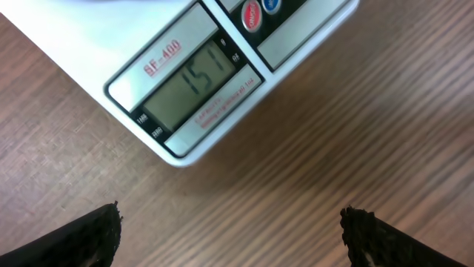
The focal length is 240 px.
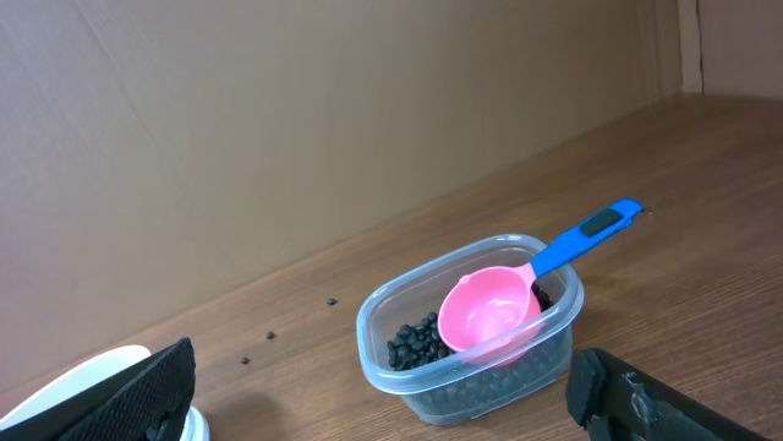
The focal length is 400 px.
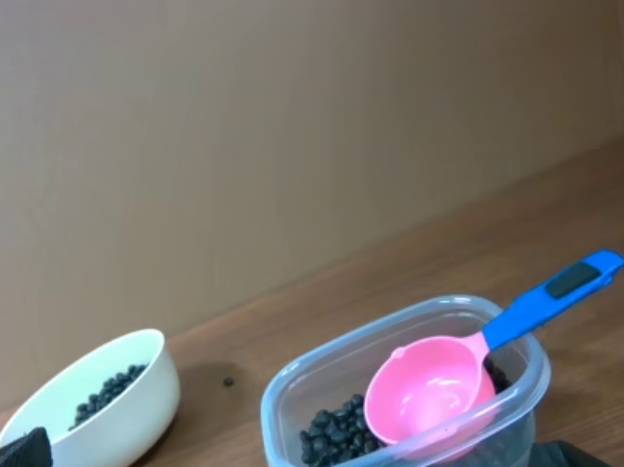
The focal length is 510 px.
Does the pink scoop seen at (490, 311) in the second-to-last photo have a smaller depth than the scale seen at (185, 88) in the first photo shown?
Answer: no
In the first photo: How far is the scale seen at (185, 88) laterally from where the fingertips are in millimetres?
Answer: left 27 millimeters
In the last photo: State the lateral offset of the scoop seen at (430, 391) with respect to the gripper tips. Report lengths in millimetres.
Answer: right 79 millimeters
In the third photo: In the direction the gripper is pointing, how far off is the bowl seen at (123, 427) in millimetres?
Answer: 241 millimeters
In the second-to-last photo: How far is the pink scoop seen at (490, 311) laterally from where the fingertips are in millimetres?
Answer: right 76 millimeters
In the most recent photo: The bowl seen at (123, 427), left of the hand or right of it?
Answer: left
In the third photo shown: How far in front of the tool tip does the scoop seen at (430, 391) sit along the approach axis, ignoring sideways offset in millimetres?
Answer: 172 millimeters
